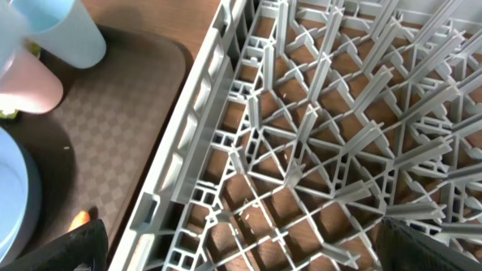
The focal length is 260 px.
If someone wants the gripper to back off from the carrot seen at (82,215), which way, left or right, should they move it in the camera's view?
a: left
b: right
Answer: b
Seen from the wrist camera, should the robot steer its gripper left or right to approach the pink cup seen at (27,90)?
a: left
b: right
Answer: a
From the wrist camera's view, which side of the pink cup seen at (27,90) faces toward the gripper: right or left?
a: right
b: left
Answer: a
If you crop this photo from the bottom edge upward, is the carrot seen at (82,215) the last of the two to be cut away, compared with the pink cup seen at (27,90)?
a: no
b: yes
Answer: a
